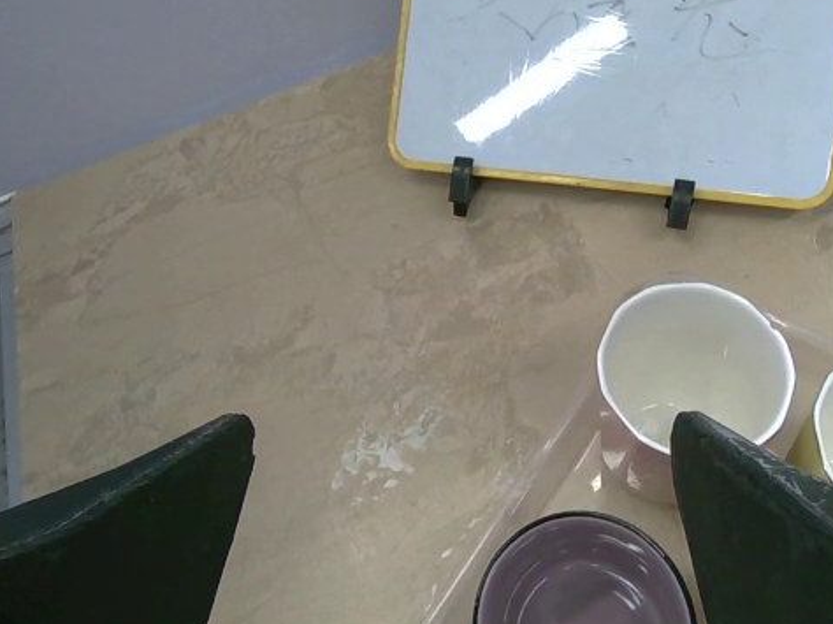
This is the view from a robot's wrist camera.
Suppose the image is cut in two down the middle and only the right piece is saved. Is the mauve cup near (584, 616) in the saved piece?

yes

Which direction in the picture, right or left, would the mauve cup travel if it were pushed directly toward the gripper?

left

